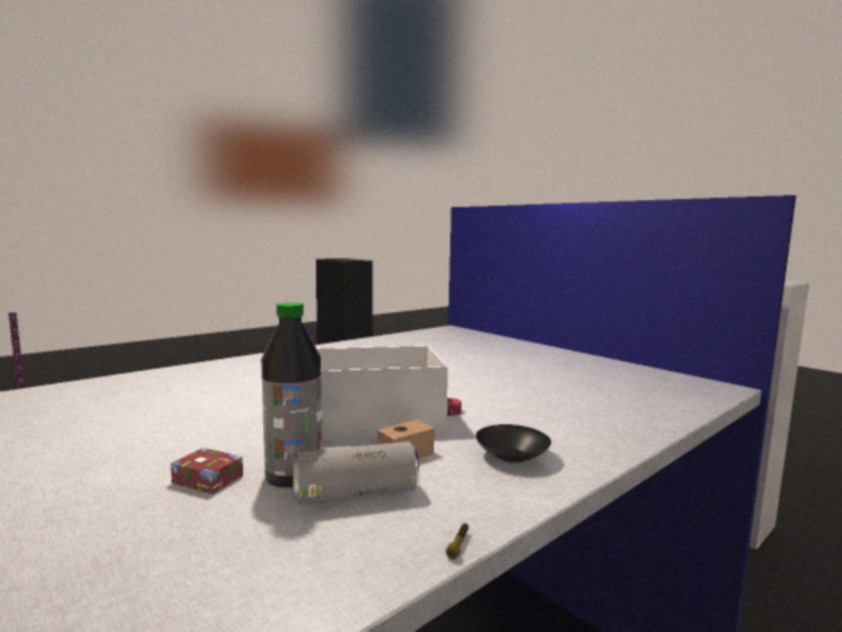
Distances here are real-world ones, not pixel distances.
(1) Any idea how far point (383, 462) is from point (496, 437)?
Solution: Around 20.9 centimeters.
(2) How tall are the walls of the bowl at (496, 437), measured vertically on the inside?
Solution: Around 2.4 centimeters.
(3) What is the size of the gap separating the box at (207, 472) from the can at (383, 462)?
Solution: Around 7.5 centimeters.
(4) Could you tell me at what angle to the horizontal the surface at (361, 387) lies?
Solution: Around 90°.
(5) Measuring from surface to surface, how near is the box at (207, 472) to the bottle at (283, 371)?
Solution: Around 2.5 centimeters.
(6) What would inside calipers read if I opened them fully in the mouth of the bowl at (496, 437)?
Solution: Around 9.4 centimeters.
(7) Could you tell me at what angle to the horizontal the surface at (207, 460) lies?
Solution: Around 0°.
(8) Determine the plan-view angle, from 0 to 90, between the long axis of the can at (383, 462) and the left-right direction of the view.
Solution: Around 16°.
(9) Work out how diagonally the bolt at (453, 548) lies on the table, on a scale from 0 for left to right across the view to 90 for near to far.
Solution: Around 69°.
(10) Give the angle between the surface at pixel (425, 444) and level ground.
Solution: Around 90°.
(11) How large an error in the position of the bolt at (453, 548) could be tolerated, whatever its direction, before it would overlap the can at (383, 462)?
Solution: Around 7.7 centimeters.
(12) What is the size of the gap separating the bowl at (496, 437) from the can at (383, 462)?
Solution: Around 9.9 centimeters.
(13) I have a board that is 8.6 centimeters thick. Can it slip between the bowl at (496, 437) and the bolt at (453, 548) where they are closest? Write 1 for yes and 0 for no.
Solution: 1
